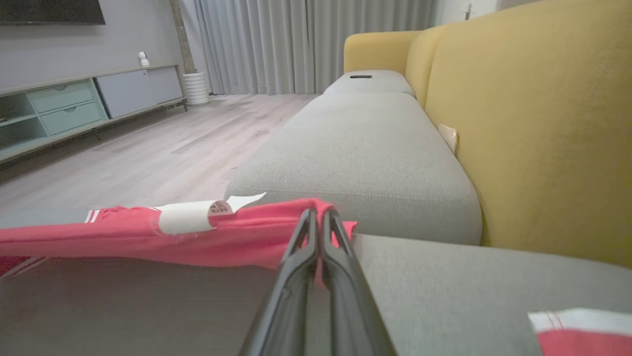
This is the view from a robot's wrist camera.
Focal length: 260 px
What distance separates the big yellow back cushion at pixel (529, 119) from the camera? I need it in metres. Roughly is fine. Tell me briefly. 0.4 meters from the camera.
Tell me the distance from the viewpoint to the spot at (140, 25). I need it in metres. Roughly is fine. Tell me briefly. Roughly 2.7 meters.
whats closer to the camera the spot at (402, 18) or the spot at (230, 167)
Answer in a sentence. The spot at (230, 167) is nearer the lens.
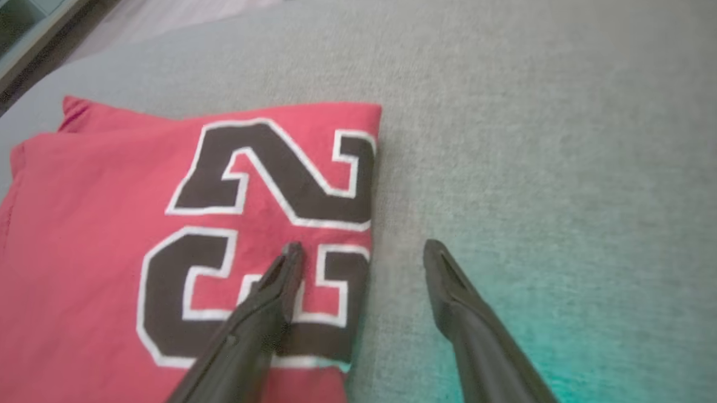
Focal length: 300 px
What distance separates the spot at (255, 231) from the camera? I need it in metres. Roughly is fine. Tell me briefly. 0.1 meters from the camera.
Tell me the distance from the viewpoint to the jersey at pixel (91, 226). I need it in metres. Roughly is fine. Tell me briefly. Roughly 0.1 meters.
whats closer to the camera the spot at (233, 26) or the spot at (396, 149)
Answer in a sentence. The spot at (396, 149) is nearer the lens.
